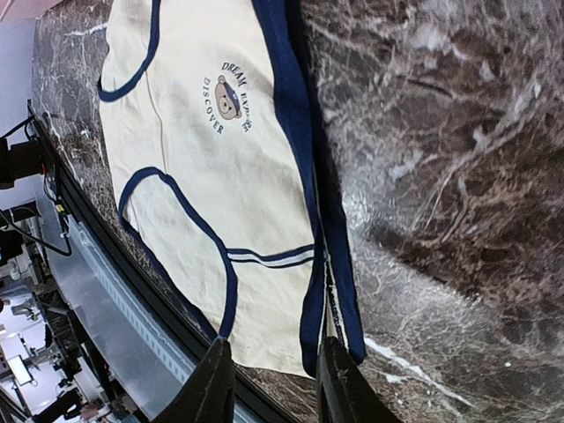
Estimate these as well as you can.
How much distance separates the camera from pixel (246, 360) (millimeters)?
I'd say 205 mm.
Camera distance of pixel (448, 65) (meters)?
I'd say 0.085 m.
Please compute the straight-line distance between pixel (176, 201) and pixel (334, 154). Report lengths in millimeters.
Approximately 120 mm.
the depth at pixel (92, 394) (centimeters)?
It's roughly 74.1 cm from the lens.
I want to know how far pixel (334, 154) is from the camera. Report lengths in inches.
It's about 4.8 in away.
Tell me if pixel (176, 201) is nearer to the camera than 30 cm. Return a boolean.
True
